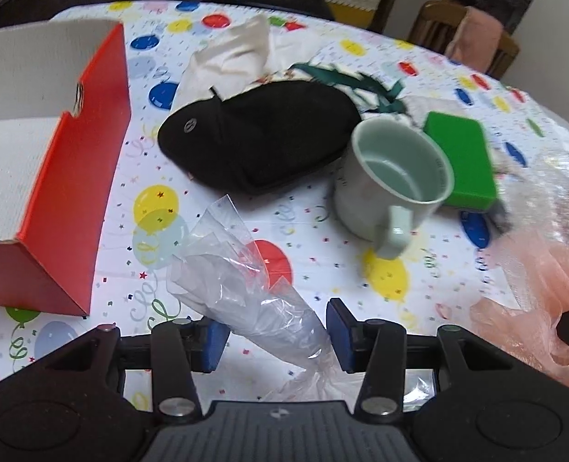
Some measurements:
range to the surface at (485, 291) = 0.293 metres.
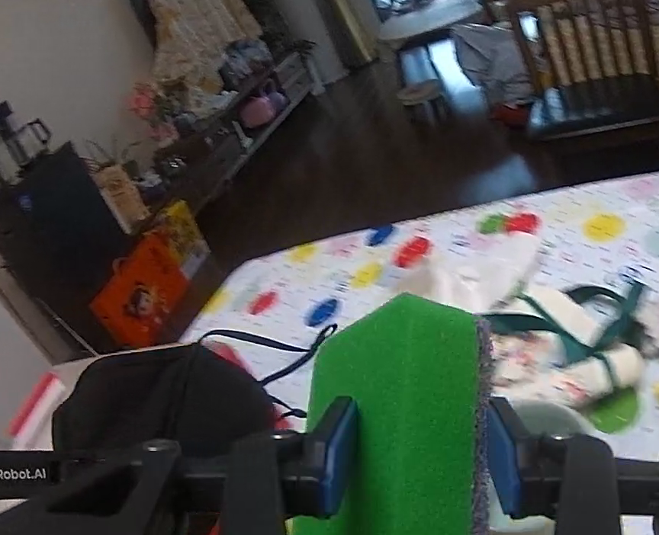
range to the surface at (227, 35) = 3.792 metres.
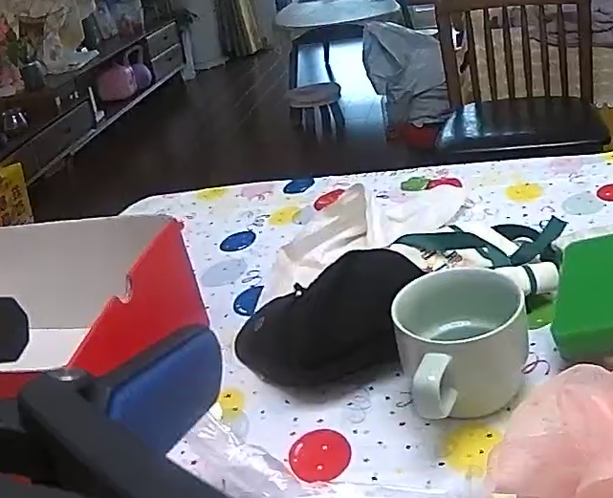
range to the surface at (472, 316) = 0.488 metres.
